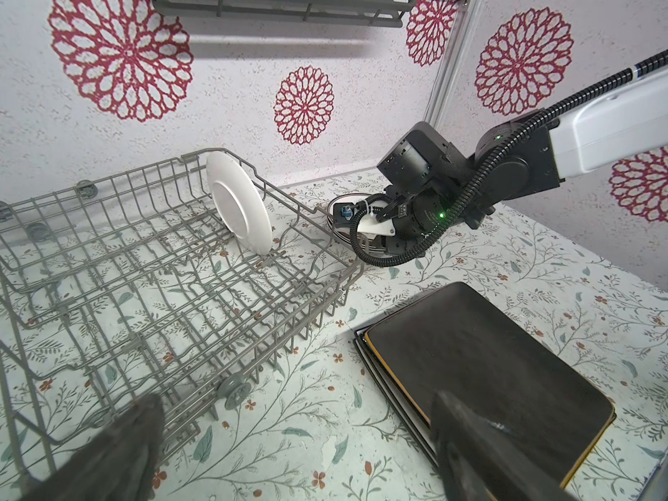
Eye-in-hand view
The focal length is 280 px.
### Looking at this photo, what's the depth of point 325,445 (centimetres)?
31.5 centimetres

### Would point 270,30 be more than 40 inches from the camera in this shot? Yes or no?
No

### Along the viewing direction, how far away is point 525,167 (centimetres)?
29.0 centimetres

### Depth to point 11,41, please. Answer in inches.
13.8 inches

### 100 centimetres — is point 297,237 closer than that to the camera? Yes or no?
Yes

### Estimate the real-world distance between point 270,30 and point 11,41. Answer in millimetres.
416 millimetres

